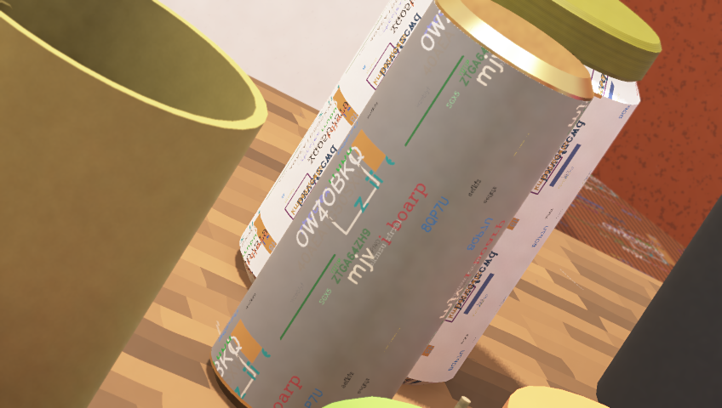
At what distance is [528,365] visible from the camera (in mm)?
817

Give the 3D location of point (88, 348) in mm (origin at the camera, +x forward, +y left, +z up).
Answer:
(472, 59, -32)

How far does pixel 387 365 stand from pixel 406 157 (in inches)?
2.47

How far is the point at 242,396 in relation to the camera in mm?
621

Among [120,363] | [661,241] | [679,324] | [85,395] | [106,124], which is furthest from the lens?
[661,241]

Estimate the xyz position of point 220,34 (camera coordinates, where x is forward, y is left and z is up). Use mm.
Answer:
(2187, 142, 172)

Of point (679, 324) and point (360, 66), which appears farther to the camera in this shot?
point (679, 324)

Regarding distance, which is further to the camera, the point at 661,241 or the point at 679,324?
the point at 661,241

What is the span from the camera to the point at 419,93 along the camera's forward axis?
23.48 inches

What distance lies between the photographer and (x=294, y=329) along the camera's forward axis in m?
0.61

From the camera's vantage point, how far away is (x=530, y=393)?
24.65 inches

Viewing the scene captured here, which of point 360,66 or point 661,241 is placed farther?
point 661,241

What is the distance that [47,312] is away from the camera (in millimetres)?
457

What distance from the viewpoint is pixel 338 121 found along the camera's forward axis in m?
0.70

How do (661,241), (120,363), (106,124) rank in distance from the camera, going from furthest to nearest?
(661,241)
(120,363)
(106,124)

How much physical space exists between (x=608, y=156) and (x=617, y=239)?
1.228 ft

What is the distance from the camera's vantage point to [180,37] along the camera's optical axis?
513mm

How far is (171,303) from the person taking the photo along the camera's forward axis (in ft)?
2.20

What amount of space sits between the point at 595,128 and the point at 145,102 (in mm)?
277

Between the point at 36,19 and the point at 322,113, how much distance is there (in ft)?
0.70

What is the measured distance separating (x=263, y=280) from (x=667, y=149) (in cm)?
366.9

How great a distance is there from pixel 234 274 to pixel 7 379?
0.866 ft

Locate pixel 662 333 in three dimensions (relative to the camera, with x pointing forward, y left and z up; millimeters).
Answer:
(801, -112, -48)
